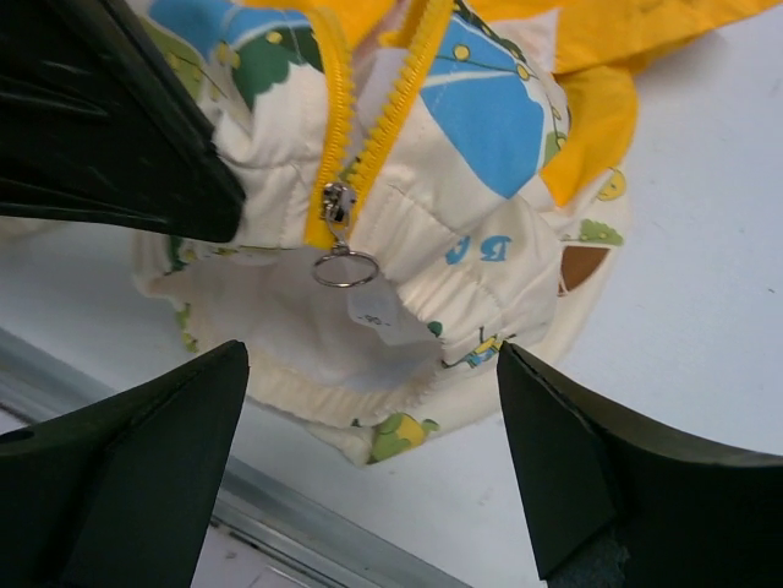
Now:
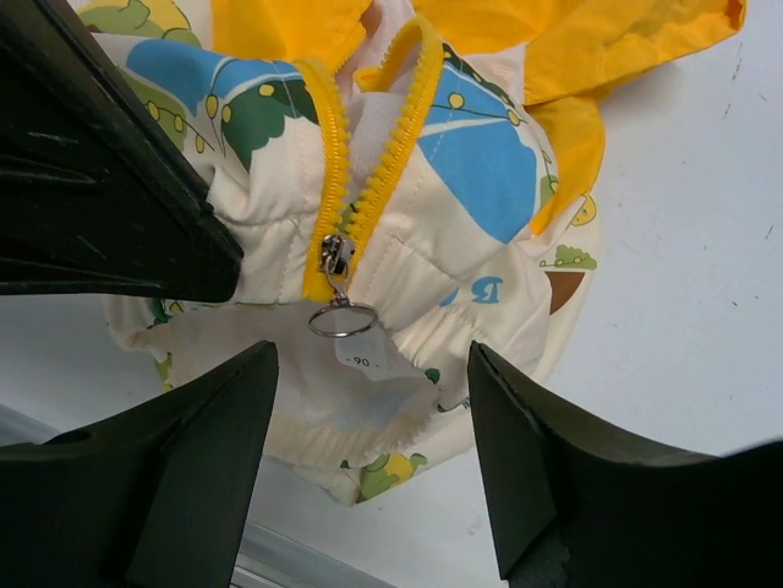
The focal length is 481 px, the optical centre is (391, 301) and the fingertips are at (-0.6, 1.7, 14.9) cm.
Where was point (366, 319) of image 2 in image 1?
[368, 269]
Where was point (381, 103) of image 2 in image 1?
[390, 56]
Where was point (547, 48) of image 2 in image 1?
[581, 14]
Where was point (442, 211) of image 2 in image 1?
[443, 163]
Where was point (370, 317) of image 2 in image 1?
[371, 268]
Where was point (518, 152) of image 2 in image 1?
[525, 107]
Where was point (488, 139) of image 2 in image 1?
[494, 92]
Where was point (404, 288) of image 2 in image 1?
[405, 240]
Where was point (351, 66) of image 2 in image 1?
[380, 31]
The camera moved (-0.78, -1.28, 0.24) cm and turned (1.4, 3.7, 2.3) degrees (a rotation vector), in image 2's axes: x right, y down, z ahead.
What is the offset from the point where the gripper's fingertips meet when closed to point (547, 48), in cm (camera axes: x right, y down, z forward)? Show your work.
Match in image 1: (581, 14)
Lens distortion: small
Without the rotation = (581, 14) rotated by (-1.4, -3.7, -2.3) degrees = (533, 29)
Parallax in y = 29 - 48 = -19 px
Pixels from centre = 29 - 301 = -272 px
Depth = (focal length * move down - pixels from centre * move ahead) / parallax = (481 * (-1.28) - (-272) * 0.24) / (-19) = (-615.68 - (-65.28)) / (-19) = -550.4 / (-19) = 29.0 cm
Right of the camera ~ 9.5 cm
Down from the camera ~ -15.4 cm
From the fingertips = (right, down, depth) - fingertips = (9.5, -15.4, 29.0) - (-0.6, 1.7, 14.9) = (10.1, -17.1, 14.1) cm
Between the fingers? no
